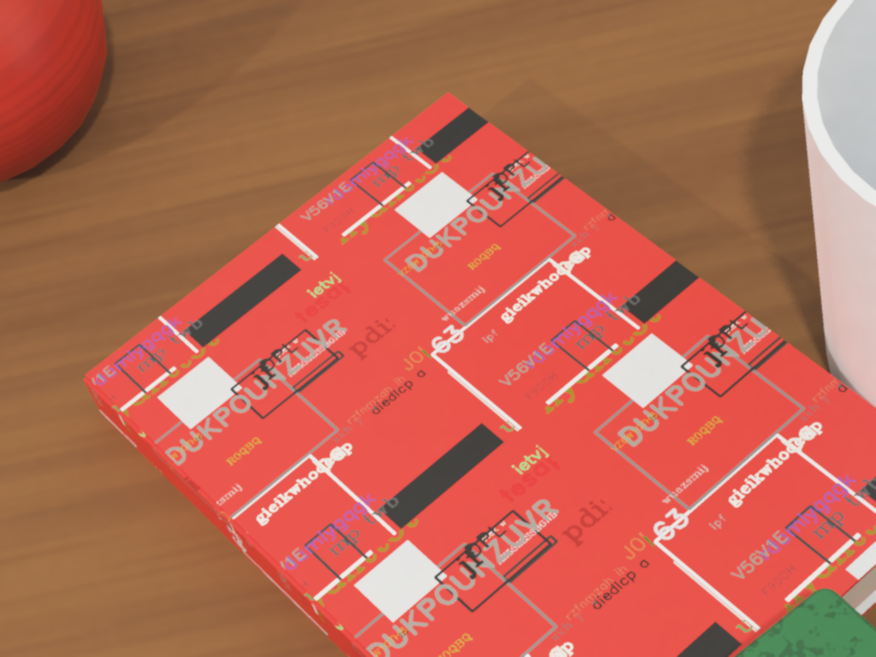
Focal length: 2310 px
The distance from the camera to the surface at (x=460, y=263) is 571 millimetres.
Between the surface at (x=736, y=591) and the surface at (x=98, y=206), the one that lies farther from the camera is the surface at (x=98, y=206).
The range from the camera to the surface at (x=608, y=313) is 553 millimetres.
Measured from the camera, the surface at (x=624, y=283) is 557 millimetres away.
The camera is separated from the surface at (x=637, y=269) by 559 millimetres.
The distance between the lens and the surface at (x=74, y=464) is 577 millimetres.
